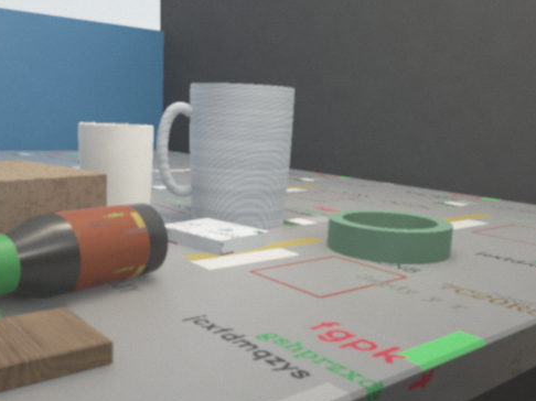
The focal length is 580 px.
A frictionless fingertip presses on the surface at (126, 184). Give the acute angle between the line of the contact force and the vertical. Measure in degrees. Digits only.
88
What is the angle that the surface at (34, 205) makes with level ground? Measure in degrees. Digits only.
90
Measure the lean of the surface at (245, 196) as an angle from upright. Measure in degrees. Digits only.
3
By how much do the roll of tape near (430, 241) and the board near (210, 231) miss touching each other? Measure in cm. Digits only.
4.9
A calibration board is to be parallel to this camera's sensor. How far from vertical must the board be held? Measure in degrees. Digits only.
8
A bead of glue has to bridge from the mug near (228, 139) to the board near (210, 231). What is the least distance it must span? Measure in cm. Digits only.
1.4
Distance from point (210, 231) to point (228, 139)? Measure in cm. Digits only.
9.5
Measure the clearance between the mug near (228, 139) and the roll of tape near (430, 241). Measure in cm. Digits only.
6.1
